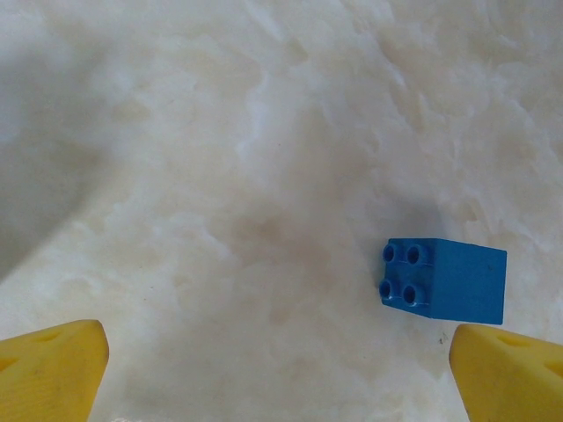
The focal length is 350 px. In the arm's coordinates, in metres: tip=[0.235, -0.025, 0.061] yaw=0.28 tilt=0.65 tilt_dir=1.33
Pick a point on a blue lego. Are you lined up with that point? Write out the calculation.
Blue lego: pixel (441, 279)
Spot straight below the gripper: (234, 308)
Gap right in the picture ≈ 0.074 m
Gap up in the picture ≈ 0.013 m
Picture right, in the arm's axes = (cos(yaw), sin(yaw)) = (cos(0.28), sin(0.28)) = (0.961, 0.276)
Picture up, in the arm's axes = (-sin(yaw), cos(yaw)) = (-0.276, 0.961)
Move = gap right × picture right + gap up × picture up = 0.074 × (0.961, 0.276) + 0.013 × (-0.276, 0.961) = (0.068, 0.033) m
New position = tip + move = (0.235, -0.025) + (0.068, 0.033) = (0.303, 0.008) m
Distance to move = √(0.068² + 0.033²) = 0.076 m
Lined up (within 0.02 m)? 0.076 ≥ 0.02, so no
